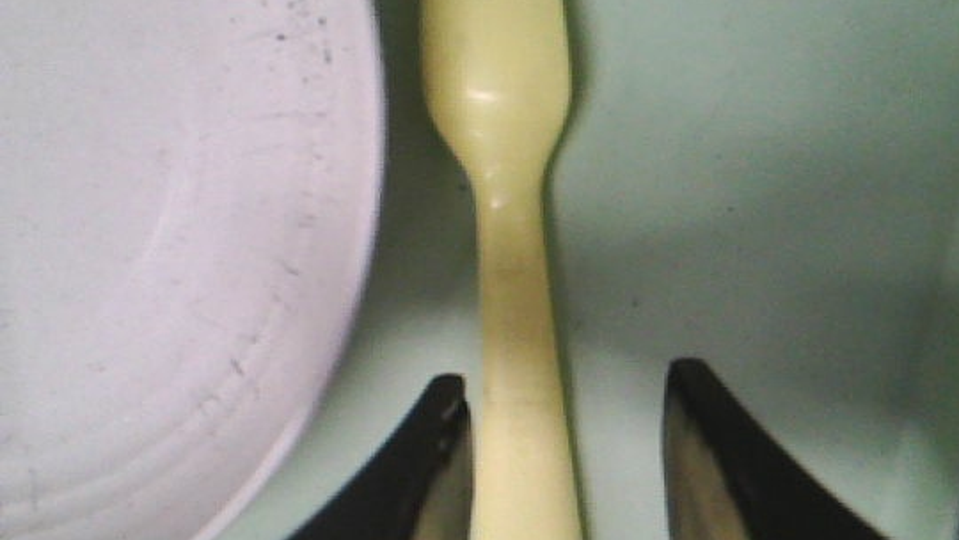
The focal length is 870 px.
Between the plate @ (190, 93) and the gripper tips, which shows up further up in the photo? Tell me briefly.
The plate @ (190, 93) is further up in the photo.
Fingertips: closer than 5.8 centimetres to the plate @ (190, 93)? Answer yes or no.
no
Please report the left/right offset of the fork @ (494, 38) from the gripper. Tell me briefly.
Estimate: 1.5 centimetres to the left.
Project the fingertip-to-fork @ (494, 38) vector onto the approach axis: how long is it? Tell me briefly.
5.4 centimetres along the approach axis.
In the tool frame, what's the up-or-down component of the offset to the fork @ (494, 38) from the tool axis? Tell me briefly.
4.3 centimetres up in the wrist view.
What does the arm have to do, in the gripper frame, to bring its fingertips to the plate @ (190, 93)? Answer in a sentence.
It's 7.1 centimetres to the left, 3.2 centimetres up and 5.8 centimetres forward.
